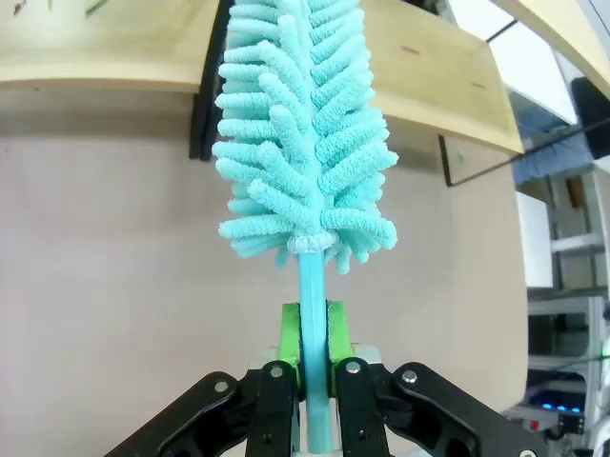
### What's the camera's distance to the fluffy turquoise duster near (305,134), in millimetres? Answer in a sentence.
It's roughly 123 mm from the lens.

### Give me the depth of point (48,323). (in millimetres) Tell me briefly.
Close to 303 mm.

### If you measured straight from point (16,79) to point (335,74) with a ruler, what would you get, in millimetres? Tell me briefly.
Best guess: 263 mm.

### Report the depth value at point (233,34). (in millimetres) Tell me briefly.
130 mm or so.

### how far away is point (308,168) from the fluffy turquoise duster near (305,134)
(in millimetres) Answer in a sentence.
It comes to 13 mm.

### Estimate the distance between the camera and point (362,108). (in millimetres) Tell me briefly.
Estimated at 129 mm.

